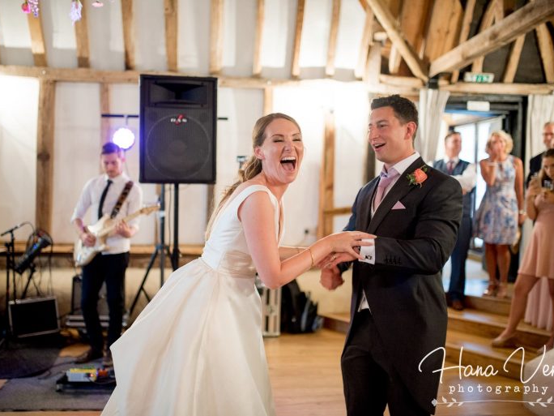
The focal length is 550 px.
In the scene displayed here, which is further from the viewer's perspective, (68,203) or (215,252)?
(68,203)

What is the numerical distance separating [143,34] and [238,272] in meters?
5.43

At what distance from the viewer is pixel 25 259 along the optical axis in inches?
234

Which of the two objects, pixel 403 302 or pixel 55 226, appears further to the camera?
pixel 55 226

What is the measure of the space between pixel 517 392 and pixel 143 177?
3.45m

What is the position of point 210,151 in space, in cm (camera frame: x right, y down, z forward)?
(-51, -44, 428)

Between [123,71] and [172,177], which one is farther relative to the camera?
[123,71]

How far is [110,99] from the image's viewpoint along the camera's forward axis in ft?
22.7

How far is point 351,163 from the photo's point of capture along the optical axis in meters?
7.43

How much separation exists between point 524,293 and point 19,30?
21.0ft

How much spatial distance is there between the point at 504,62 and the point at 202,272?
6863mm

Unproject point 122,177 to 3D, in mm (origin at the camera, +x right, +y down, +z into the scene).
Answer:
(-1473, -294, 5234)

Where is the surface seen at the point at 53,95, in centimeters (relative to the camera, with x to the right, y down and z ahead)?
(-280, -141, 683)

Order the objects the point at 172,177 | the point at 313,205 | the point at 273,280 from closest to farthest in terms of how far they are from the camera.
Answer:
the point at 273,280 → the point at 172,177 → the point at 313,205

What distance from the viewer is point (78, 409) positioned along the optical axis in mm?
4000

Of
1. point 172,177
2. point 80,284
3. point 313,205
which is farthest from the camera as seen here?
point 313,205

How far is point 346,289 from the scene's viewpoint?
23.9 feet

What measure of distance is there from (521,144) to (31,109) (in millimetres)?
6524

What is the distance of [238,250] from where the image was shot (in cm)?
234

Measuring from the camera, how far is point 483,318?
591 cm

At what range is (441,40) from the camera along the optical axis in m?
7.37

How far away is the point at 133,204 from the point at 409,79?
422cm

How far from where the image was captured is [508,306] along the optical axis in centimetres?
608
